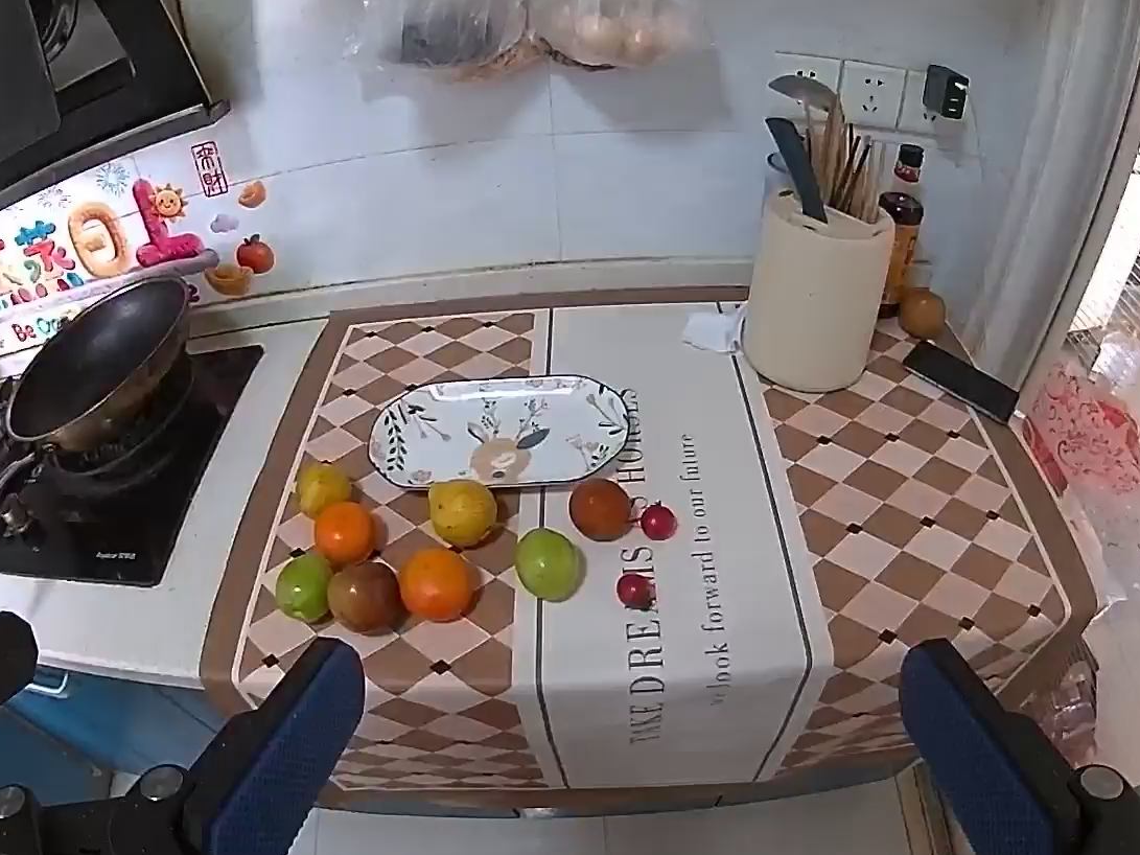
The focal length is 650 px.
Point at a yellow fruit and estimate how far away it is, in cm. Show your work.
Pixel: (464, 509)
Opposite edges: (429, 514), (497, 514)
Apparent size = 497 - 429 = 68 px
Real size: about 6.3 cm
Depth = focal length * real size / apparent size = 650 * 6.3 / 68 = 60.2 cm
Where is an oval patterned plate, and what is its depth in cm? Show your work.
Pixel: (516, 430)
Opposite edges: (369, 440), (628, 426)
Apparent size = sqrt((628 - 369)^2 + (440 - 426)^2) = 259 px
Real size: about 27.9 cm
Depth = focal length * real size / apparent size = 650 * 27.9 / 259 = 70.0 cm
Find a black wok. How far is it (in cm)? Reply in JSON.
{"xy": [87, 383], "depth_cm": 65.7}
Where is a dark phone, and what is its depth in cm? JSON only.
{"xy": [928, 359], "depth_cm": 77.5}
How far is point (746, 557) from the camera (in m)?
0.58
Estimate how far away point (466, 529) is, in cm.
56.3
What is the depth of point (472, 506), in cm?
56.4
